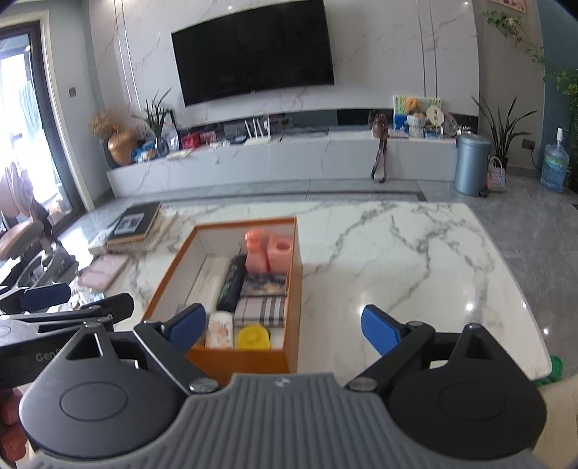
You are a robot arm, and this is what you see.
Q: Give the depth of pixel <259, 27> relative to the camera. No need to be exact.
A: 1.4 m
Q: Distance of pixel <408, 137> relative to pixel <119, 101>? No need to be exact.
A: 2.6 m
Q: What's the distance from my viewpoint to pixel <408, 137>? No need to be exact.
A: 1.7 m
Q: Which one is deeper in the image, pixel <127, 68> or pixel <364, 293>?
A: Pixel <127, 68>
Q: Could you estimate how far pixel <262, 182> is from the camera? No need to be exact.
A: 2.0 m
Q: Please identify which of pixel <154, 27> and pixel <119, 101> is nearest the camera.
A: Pixel <154, 27>
